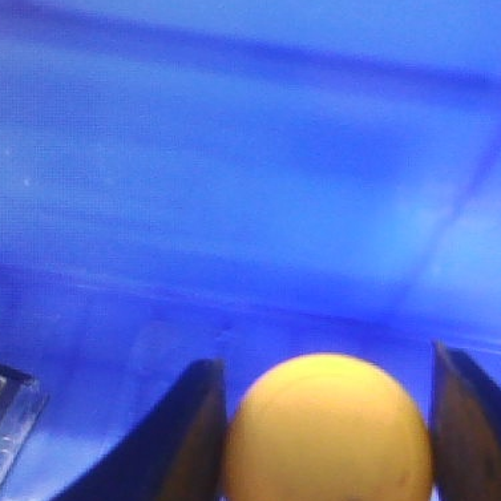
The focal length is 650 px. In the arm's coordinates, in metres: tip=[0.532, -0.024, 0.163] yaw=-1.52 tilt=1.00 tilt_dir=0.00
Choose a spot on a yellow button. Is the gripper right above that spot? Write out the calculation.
Yellow button: at (330, 456)
Where the gripper would land: (329, 405)
Offset right in the image ≈ -0.001 m
Offset up in the image ≈ -0.012 m
Image right, in the arm's axes = (cos(yaw), sin(yaw)) = (cos(-1.52), sin(-1.52)) = (0.051, -0.999)
Image up, in the arm's axes = (-sin(yaw), cos(yaw)) = (0.999, 0.051)
Move = offset right × image right + offset up × image up = -0.001 × (0.051, -0.999) + (-0.012) × (0.999, 0.051) = (-0.012, 0.000) m
Target = tip + move = (0.532, -0.024) + (-0.012, 0.000) = (0.520, -0.024) m
Distance to move = √((-0.012)² + 0.000²) = 0.012 m
Lined up (within 0.02 m)? 0.012 < 0.02, so yes
